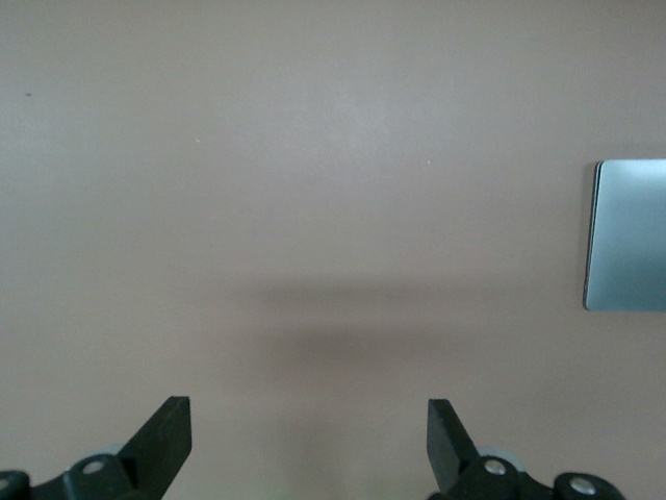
what is distance of the spot at pixel (328, 440) to the camera
Give it in mm. Roughly is fine. Number only.

634

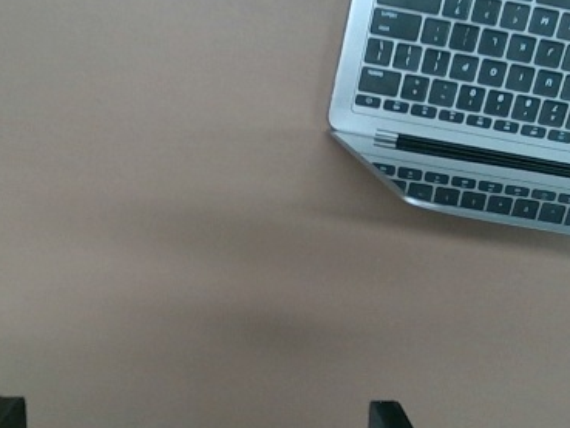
what is distance of the spot at pixel (87, 224) to the camera
Give it in mm. Roughly is fine. Number only.

408

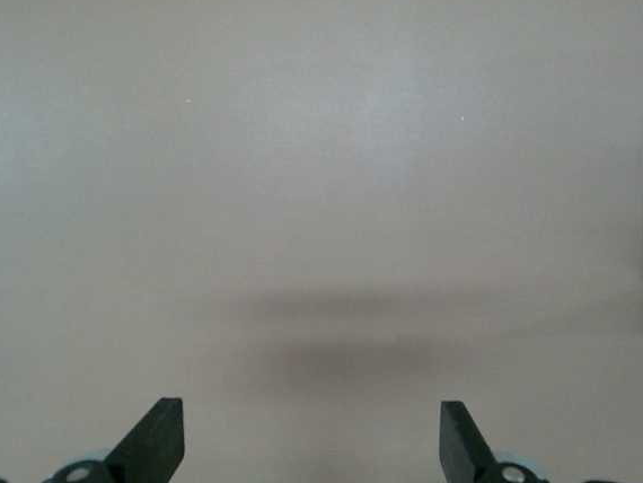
what is distance of the spot at pixel (609, 360) to the camera
Give it in mm. Roughly is fine. Number only.

525

